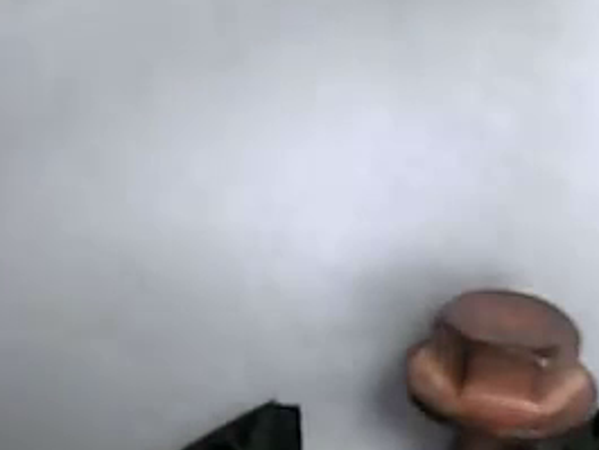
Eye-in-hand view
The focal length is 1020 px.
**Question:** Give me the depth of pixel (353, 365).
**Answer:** About 5.3 inches.

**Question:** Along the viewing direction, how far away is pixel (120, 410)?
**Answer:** Approximately 5.5 inches.

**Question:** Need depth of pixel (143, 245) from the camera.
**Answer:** 5.2 inches.

